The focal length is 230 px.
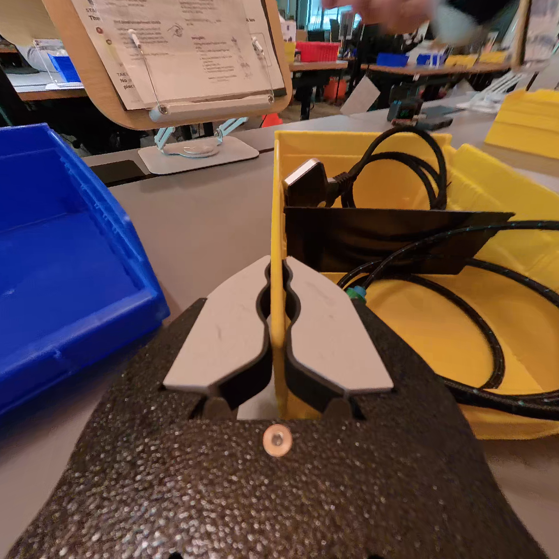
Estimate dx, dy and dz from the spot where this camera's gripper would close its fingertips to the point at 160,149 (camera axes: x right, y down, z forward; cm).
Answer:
(-24.8, -26.0, 34.6)

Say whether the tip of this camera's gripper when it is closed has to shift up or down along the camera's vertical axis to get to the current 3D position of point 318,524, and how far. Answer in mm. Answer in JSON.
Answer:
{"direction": "down", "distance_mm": 51}

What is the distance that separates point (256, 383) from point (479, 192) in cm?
27.9

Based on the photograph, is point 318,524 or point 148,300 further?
point 148,300

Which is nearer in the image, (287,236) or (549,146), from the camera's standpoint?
(287,236)

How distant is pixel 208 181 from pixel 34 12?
1.393 metres

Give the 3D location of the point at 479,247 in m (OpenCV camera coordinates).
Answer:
(0.182, -0.029, 0.213)

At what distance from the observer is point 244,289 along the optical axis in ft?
0.324

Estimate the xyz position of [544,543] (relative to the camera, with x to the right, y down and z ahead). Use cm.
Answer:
(13.6, 13.5, 12.0)

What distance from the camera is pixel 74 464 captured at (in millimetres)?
49

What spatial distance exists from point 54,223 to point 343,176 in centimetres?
37.0

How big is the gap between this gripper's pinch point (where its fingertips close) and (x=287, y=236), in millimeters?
72

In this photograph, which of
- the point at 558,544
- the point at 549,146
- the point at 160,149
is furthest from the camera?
the point at 549,146

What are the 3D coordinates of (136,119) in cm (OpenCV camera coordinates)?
(-20.0, -22.3, 32.8)

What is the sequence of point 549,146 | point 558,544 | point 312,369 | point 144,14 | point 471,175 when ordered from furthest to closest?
1. point 549,146
2. point 144,14
3. point 471,175
4. point 558,544
5. point 312,369

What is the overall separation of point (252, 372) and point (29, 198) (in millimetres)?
399

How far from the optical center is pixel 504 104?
0.566m

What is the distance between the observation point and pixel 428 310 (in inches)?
8.56

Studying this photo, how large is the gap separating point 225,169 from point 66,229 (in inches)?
10.81

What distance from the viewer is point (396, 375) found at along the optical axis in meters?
0.066

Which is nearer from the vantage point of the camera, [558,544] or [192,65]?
[558,544]

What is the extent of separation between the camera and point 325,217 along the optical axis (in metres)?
0.198

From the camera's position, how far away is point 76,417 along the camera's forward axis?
15.5 cm

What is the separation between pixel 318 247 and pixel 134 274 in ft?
0.546

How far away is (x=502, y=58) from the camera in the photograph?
3.517m

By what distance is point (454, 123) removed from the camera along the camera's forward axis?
77.8cm

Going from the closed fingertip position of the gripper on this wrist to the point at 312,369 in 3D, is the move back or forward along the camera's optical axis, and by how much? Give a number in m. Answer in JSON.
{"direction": "back", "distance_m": 0.076}
